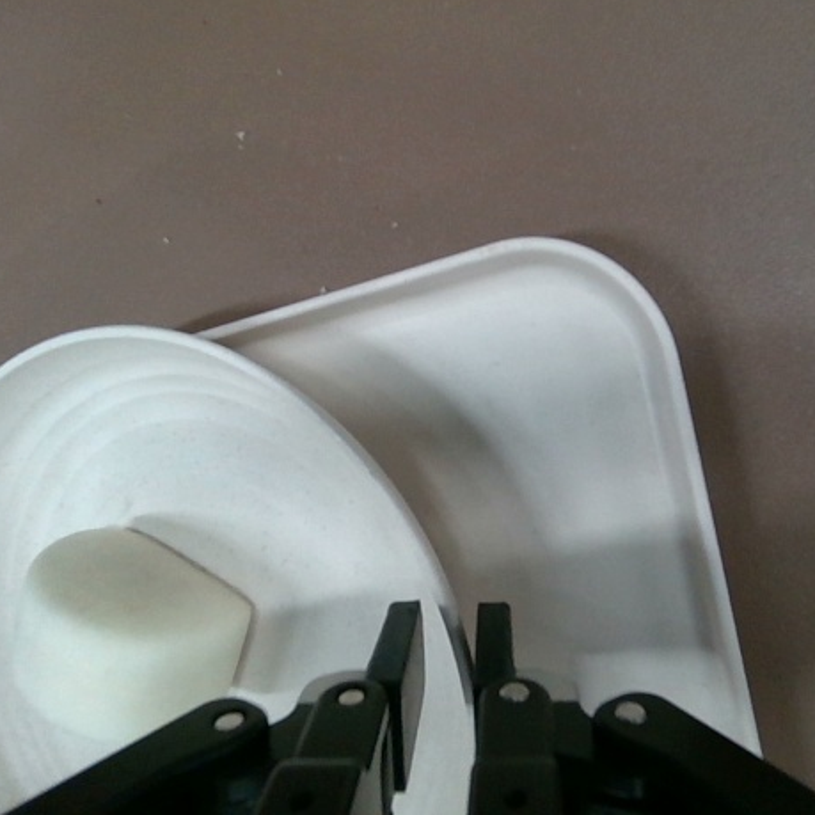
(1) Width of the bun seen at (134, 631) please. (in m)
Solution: 0.06 m.
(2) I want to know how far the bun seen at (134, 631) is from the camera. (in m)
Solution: 0.17 m.
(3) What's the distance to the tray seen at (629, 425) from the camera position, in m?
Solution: 0.16 m.
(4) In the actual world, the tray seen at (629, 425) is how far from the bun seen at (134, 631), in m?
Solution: 0.14 m.
